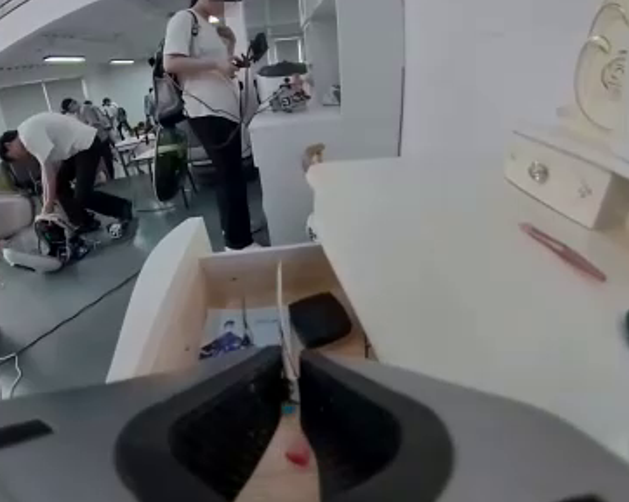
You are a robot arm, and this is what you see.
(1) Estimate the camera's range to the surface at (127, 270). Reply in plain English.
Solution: 148.0 cm or so.
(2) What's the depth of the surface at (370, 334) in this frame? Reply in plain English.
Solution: Approximately 17.3 cm.
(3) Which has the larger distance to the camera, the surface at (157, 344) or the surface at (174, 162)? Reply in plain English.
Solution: I'd go with the surface at (174, 162).
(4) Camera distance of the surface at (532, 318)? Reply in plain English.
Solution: The depth is 16.1 cm.
